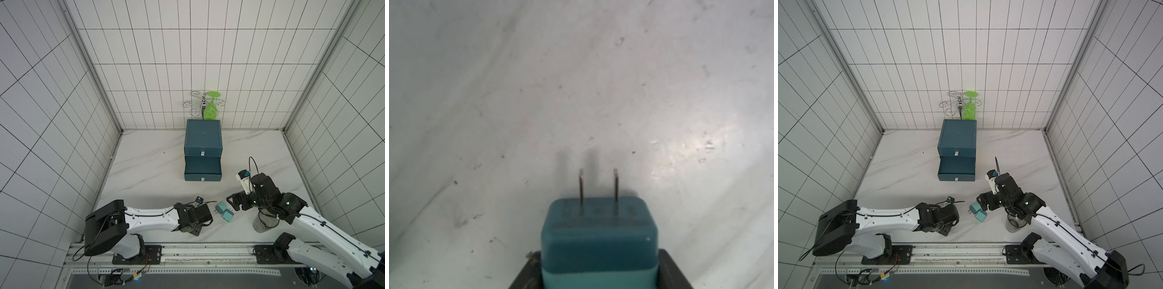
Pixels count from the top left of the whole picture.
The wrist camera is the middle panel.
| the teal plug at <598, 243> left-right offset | right by 2 millimeters |
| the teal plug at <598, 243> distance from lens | 72 millimeters |
